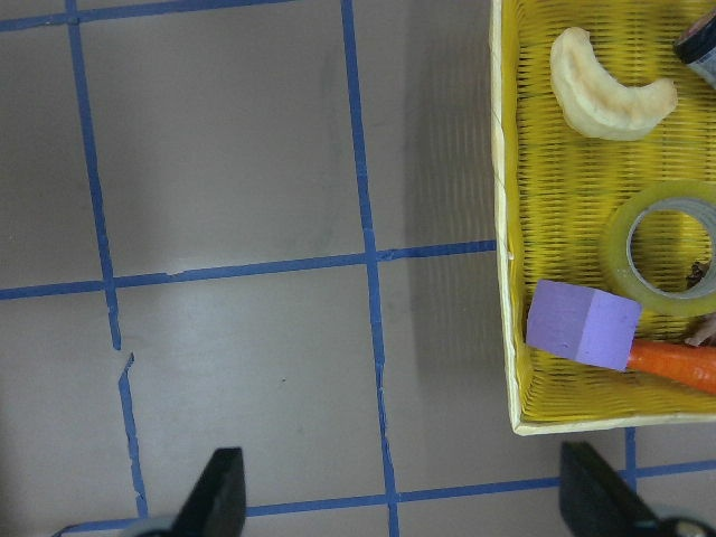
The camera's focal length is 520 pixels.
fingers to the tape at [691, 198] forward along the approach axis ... 27.1cm
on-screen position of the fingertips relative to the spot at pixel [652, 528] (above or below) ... above
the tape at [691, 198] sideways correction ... 25.4cm to the right
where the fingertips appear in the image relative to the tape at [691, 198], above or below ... below
